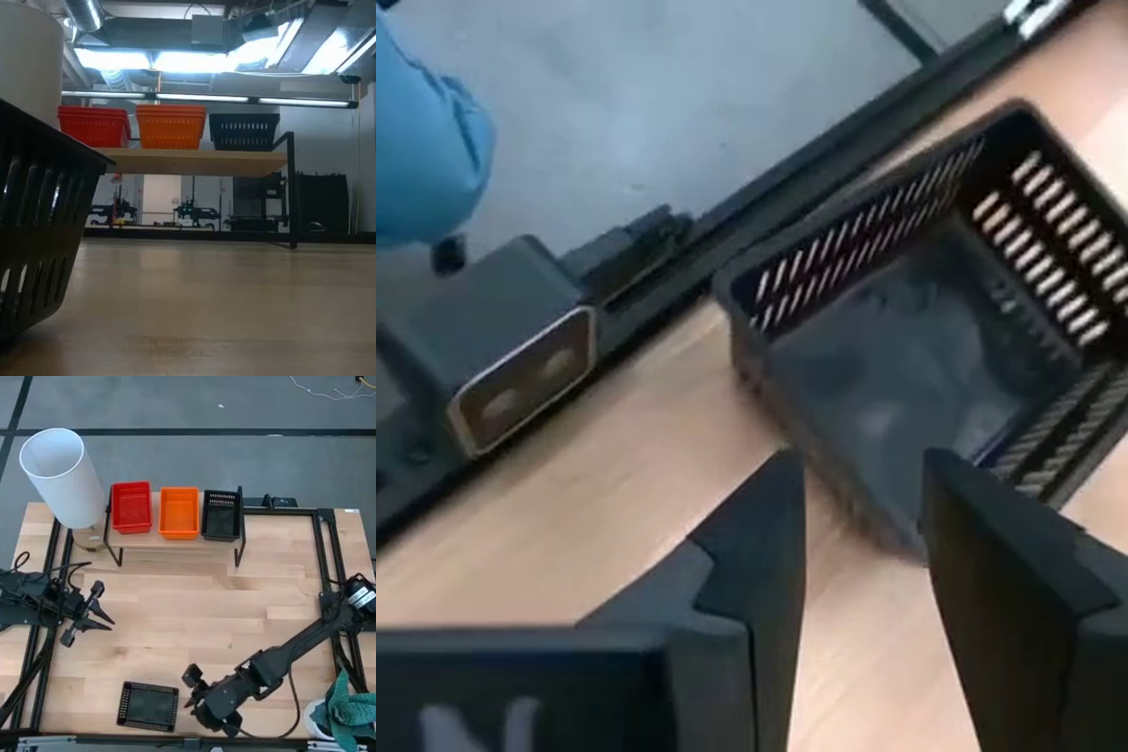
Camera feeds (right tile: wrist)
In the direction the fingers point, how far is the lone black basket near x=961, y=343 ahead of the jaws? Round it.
16 centimetres
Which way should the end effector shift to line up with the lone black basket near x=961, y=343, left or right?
Right
